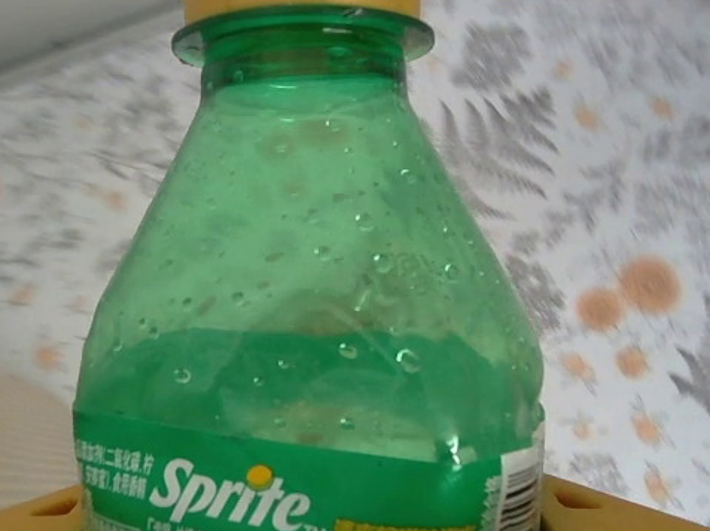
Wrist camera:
Between point (360, 351) and point (651, 226), the one that comes first in depth is point (360, 351).
Looking through the camera, point (288, 81) is about 0.07 metres away.
Looking through the camera, point (192, 75) is about 0.44 metres away.
The distance from point (288, 81) to point (171, 119) is 0.39 metres.
The camera depth at point (349, 15) is 0.07 metres.
Point (252, 250) appears at a camera distance of 0.06 metres.
The camera depth at point (171, 119) is 0.43 metres.
Going straight from point (349, 15) to point (360, 351) covers 0.04 metres.
